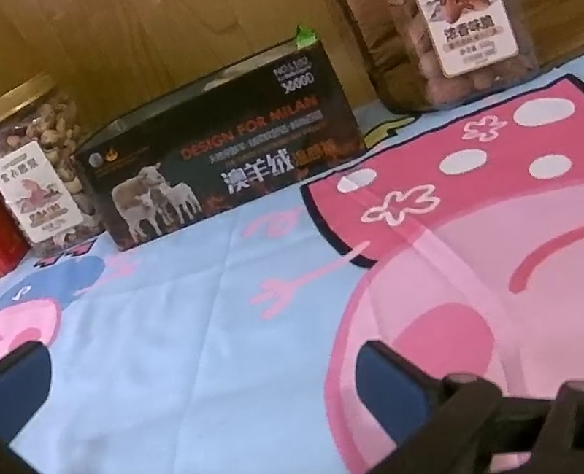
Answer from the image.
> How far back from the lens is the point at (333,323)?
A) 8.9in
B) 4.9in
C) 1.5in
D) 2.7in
A
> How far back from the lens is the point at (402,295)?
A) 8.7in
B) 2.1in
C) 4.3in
A
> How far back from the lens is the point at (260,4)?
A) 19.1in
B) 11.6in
A
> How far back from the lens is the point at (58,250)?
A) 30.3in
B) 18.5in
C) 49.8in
B
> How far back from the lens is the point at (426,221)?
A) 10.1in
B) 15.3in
A
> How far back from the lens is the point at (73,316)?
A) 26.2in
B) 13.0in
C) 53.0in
B
